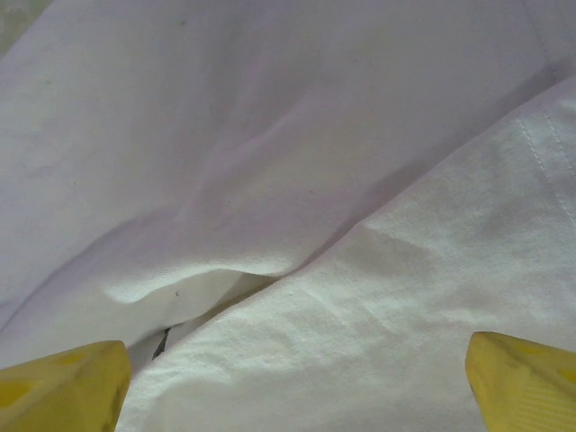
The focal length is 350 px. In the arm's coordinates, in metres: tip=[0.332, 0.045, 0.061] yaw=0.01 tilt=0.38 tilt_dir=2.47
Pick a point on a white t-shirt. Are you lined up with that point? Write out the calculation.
White t-shirt: at (387, 306)
Spot straight below the gripper: (332, 285)
Error right in the image ~ 0.021 m
Error up in the image ~ -0.007 m
Image right, in the arm's axes = (cos(yaw), sin(yaw)) = (cos(0.01), sin(0.01)) = (1.000, 0.010)
Image up, in the arm's axes = (-sin(yaw), cos(yaw)) = (-0.010, 1.000)
Move = error right * image right + error up * image up = 0.021 * (1.000, 0.010) + (-0.007) * (-0.010, 1.000) = (0.021, -0.007) m
Goal = tip + move = (0.332, 0.045) + (0.021, -0.007) = (0.353, 0.038) m
Length of the move = sqrt(0.021**2 + (-0.007)**2) = 0.022 m
Lined up (within 0.02 m)? 0.022 >= 0.02, so no
